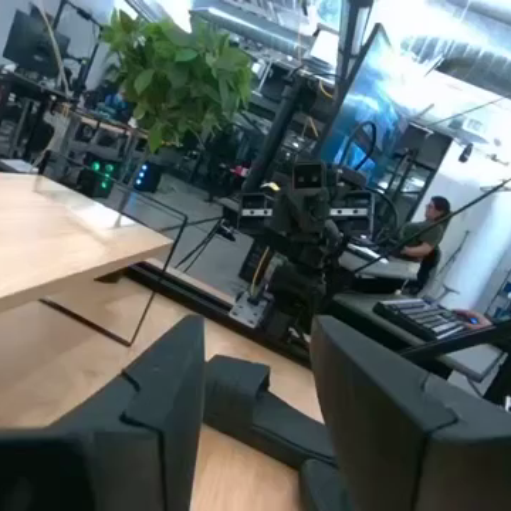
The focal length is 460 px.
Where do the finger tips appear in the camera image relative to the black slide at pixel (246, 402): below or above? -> Above
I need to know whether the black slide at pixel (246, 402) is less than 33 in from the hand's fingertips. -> Yes
